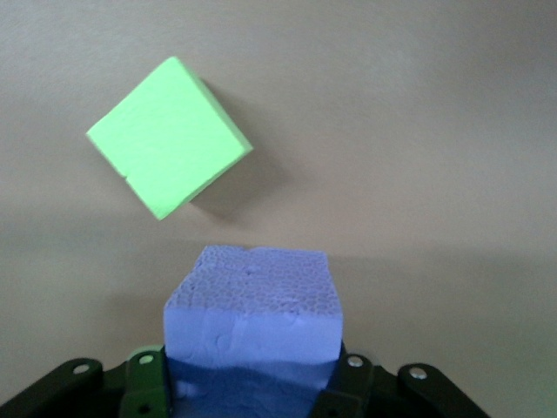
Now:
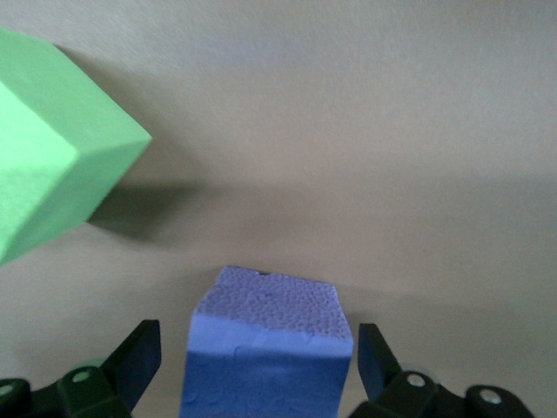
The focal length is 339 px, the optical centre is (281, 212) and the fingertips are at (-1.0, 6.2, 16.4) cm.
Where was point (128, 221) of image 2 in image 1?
[221, 206]
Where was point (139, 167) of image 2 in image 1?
[238, 168]
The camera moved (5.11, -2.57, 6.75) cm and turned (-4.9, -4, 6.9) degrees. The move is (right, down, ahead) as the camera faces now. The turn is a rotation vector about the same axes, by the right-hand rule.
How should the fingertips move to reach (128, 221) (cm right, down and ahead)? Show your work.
In image 1: (221, 206)
Lens distortion: small
Without the rotation = (221, 206) rotated by (4.9, 4, -6.9) degrees = (243, 183)
Parallax in x = 243 - 128 = 115 px
Pixels from centre = 243 - 281 = -38 px
Depth = (focal length * move right - pixels from centre * move ahead) / parallax = (339 * 5.11 - (-38) * 6.75) / 115 = (1732.29 - (-256.5)) / 115 = 1988.79 / 115 = 17.3 cm
Right of the camera = (x - centre x) * depth / focal length = (128 - 281) * 17.3 / 339 = -7.8 cm
Down from the camera = (y - centre y) * depth / focal length = (221 - 212) * 17.3 / 339 = 0.5 cm
Offset = (right, down, depth) - fingertips = (-7.8, 0.5, 17.3) - (-1.0, 6.2, 16.4) = (-6.8, -5.7, 0.9) cm
Between the fingers? no
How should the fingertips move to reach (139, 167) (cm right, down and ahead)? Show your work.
In image 1: (238, 168)
Lens distortion: small
Without the rotation = (238, 168) rotated by (4.9, 4, -6.9) degrees = (255, 143)
Parallax in x = 255 - 139 = 116 px
Pixels from centre = 255 - 281 = -26 px
Depth = (focal length * move right - pixels from centre * move ahead) / parallax = (339 * 5.11 - (-26) * 6.75) / 116 = (1732.29 - (-175.5)) / 116 = 1907.79 / 116 = 16.4 cm
Right of the camera = (x - centre x) * depth / focal length = (139 - 281) * 16.4 / 339 = -6.9 cm
Down from the camera = (y - centre y) * depth / focal length = (167 - 212) * 16.4 / 339 = -2.2 cm
Offset = (right, down, depth) - fingertips = (-6.9, -2.2, 16.4) - (-1.0, 6.2, 16.4) = (-5.9, -8.4, 0.0) cm
Between the fingers? no
